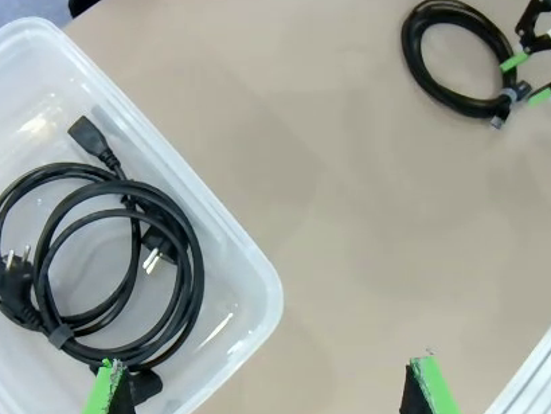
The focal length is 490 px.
- Which is closer to where the photo was taken from, the spot at (97, 335) or the spot at (401, 269)? Return JSON.
- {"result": "spot at (97, 335)"}
- Length of the straight line joining the spot at (297, 319) and the spot at (81, 291) (cm)? Return JSON.
- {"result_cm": 19.5}
- Can you tell me whether the spot at (399, 3) or the spot at (453, 338) is closer to the camera? Return JSON.
- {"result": "spot at (453, 338)"}
- How far apart, point to point, are the spot at (90, 264) and the spot at (97, 335) (cm)? Return JSON.
- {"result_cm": 6.3}
- Distance of the spot at (90, 264) from the lens (cm)? Return JSON.
- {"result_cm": 40.8}
- Report the depth value at the spot at (297, 319). Give it in cm. Return JSON.
- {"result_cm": 43.0}
- How far are the spot at (453, 338) and the spot at (401, 269) from each other (cm)? Return JSON.
- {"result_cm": 8.7}
- Tell me if the spot at (81, 291) is beyond 60 cm from the camera. Return JSON.
- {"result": false}
